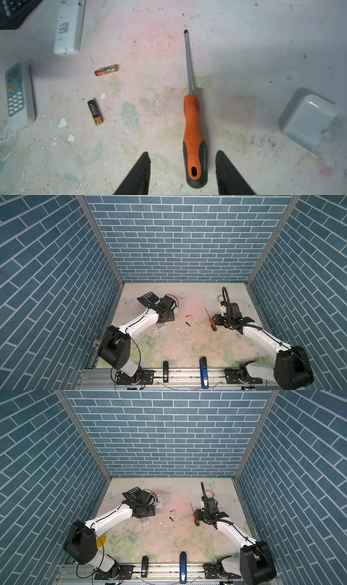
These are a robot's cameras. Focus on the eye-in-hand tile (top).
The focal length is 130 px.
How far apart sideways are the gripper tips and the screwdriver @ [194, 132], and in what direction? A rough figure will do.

right: 2 centimeters

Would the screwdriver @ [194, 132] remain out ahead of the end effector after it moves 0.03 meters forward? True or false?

true

